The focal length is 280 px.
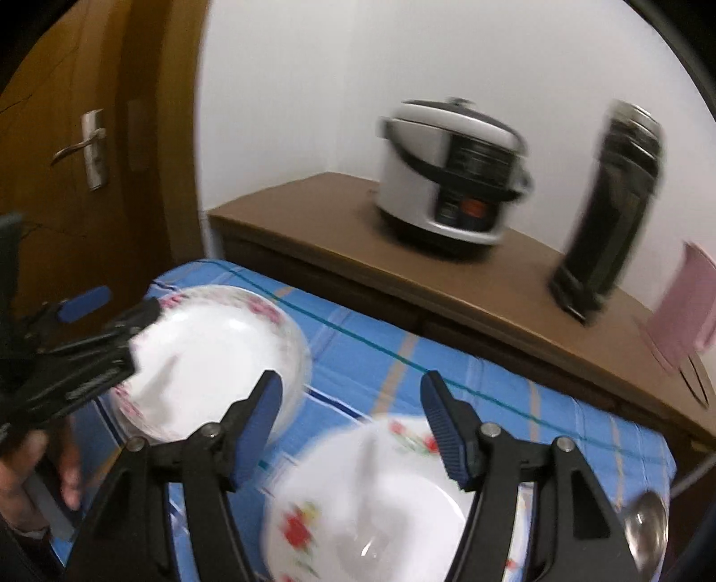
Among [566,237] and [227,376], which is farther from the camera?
[566,237]

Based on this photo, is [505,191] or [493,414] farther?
[505,191]

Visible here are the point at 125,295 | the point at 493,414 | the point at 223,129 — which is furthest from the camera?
the point at 125,295

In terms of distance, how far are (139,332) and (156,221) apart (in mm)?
291

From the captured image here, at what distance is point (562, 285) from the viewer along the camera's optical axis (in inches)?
12.27

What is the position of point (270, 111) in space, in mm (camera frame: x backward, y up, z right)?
(-399, 363, -148)

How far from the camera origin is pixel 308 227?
37.9cm

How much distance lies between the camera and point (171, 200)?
311 millimetres

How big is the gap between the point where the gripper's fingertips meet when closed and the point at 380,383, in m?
0.124

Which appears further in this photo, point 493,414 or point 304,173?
point 304,173

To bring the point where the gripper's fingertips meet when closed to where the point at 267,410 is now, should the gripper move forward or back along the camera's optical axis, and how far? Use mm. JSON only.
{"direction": "back", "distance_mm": 33}

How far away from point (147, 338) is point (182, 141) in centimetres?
26.9

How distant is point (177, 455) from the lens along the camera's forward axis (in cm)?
6.3

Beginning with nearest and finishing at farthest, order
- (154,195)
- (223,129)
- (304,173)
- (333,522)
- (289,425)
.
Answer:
(333,522) < (289,425) < (154,195) < (223,129) < (304,173)

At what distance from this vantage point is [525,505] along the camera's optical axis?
0.151 m

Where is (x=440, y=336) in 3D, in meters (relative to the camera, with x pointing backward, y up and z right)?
(-0.321, -0.037, 0.110)

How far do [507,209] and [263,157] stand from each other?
430mm

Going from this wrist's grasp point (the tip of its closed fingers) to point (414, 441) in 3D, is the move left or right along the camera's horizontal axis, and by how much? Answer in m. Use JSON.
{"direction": "right", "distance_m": 0.047}

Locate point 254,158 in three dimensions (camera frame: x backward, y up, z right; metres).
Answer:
(-0.429, 0.272, -0.176)

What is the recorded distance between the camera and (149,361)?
0.210m

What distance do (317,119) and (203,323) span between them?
0.529 metres

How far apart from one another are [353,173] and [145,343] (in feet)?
2.032

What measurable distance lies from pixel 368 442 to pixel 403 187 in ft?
0.947

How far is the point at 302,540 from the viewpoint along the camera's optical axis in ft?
0.401

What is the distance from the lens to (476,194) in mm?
282

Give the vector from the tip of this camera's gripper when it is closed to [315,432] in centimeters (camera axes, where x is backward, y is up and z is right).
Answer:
(-7.2, -6.4, -2.9)

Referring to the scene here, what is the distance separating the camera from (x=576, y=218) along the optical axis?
45.0cm
